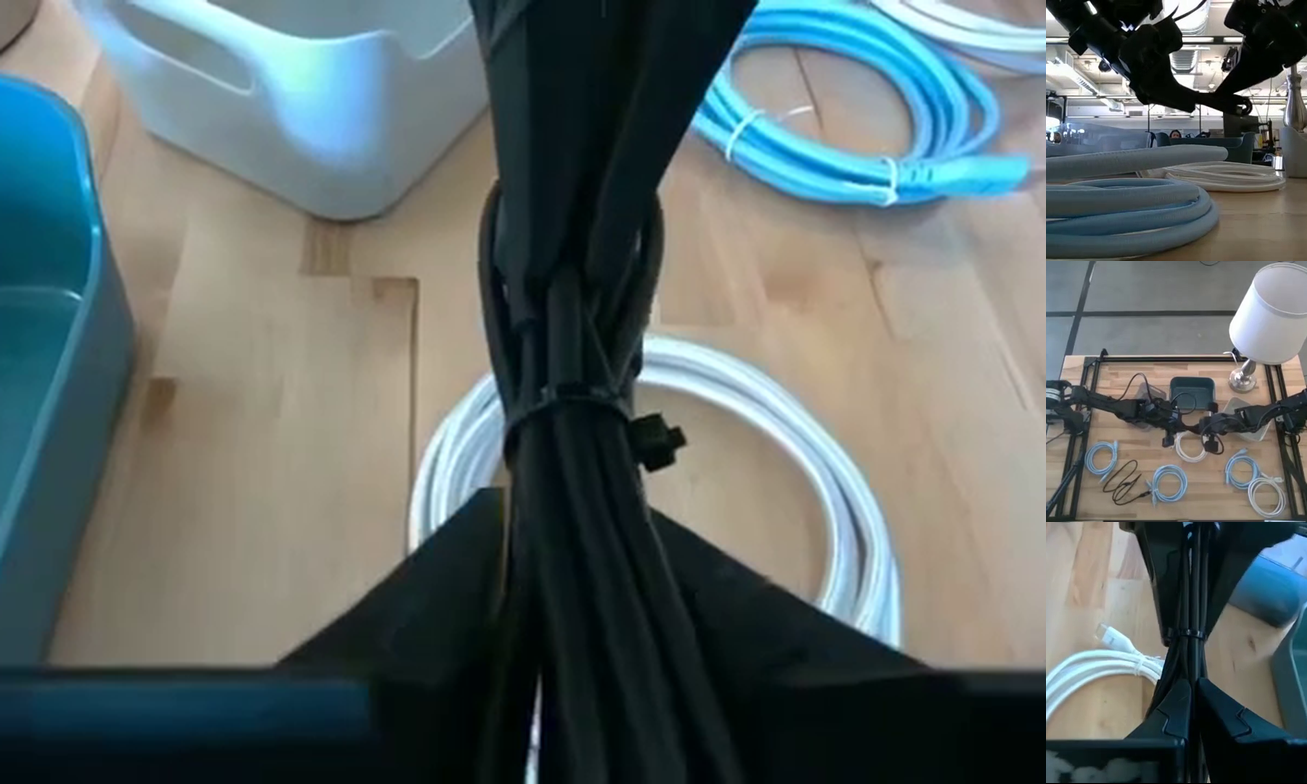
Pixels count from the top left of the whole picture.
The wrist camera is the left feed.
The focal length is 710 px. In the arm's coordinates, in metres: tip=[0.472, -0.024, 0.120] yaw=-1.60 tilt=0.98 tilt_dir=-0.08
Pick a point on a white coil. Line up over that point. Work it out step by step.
White coil: at (813, 466)
Spot straight below the gripper: (557, 522)
Error right in the image ≈ 0.096 m
Error up in the image ≈ 0.062 m
Image right, in the arm's axes = (cos(yaw), sin(yaw)) = (cos(-1.60), sin(-1.60)) = (-0.029, -1.000)
Image up, in the arm's axes = (-sin(yaw), cos(yaw)) = (1.000, -0.029)
Move = error right × image right + error up × image up = 0.096 × (-0.029, -1.000) + 0.062 × (1.000, -0.029) = (0.059, -0.098) m
Goal = tip + move = (0.472, -0.024) + (0.059, -0.098) = (0.531, -0.122) m
Distance to move = √(0.059² + (-0.098)²) = 0.114 m
Already lined up (within 0.02 m)? 0.114 ≥ 0.02, so no
